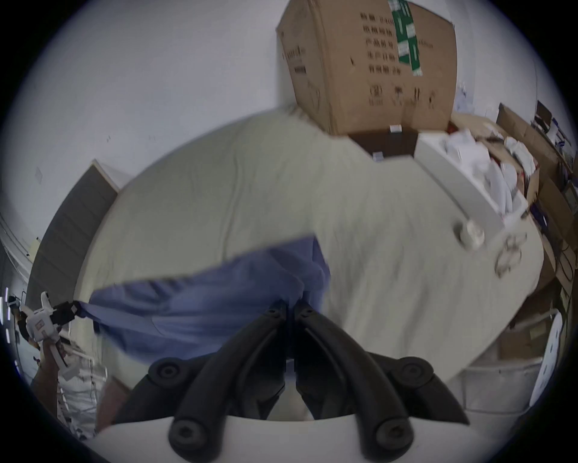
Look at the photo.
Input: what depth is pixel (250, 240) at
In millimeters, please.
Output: 285 millimeters
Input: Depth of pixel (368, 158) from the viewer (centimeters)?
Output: 35.5 centimeters
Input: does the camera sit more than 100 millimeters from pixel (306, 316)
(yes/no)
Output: No
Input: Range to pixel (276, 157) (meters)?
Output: 0.429 meters
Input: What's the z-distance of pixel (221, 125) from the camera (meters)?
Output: 0.847 meters
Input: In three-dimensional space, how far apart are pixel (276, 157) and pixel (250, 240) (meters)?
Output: 0.259 meters
